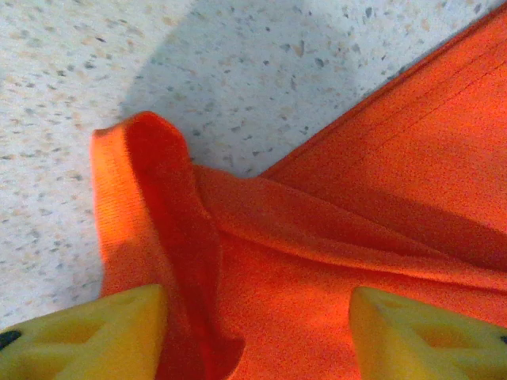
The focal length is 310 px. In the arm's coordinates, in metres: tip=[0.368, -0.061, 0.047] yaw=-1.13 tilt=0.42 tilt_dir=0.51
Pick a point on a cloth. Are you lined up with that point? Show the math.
Cloth: pixel (390, 202)
Where the gripper would land: (259, 276)
Offset right in the image: about 0.051 m
Offset up in the image: about 0.028 m
Image right, in the arm's axes = (cos(yaw), sin(yaw)) = (cos(-1.13), sin(-1.13)) = (0.427, -0.904)
Image up, in the arm's axes = (-sin(yaw), cos(yaw)) = (0.904, 0.427)
Move = offset right * image right + offset up * image up = 0.051 * (0.427, -0.904) + 0.028 * (0.904, 0.427) = (0.047, -0.034) m
New position = tip + move = (0.368, -0.061) + (0.047, -0.034) = (0.415, -0.095) m
Length of the move = sqrt(0.047^2 + (-0.034)^2) = 0.058 m
Lined up (within 0.02 m)? 0.058 >= 0.02, so no
